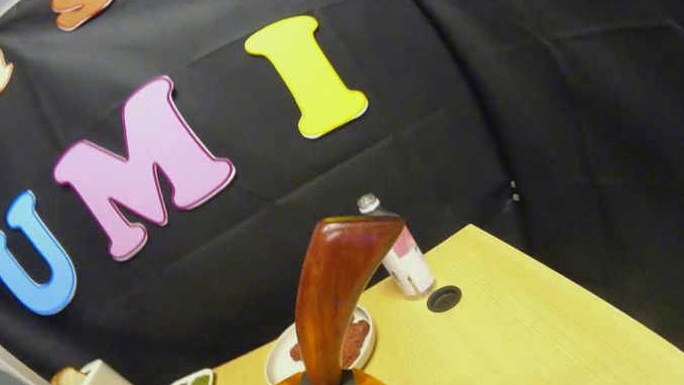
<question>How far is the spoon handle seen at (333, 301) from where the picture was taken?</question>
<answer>That's 10.1 cm.</answer>
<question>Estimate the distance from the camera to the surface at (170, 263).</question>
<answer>About 60.5 cm.</answer>
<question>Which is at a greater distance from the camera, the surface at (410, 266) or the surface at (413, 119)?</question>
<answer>I'd go with the surface at (413, 119).</answer>
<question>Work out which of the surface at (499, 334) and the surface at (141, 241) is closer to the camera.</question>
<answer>The surface at (499, 334) sits closer.</answer>
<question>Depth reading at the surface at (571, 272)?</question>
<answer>About 67.8 cm from the camera.</answer>
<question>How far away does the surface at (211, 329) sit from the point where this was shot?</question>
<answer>Close to 64.1 cm.</answer>
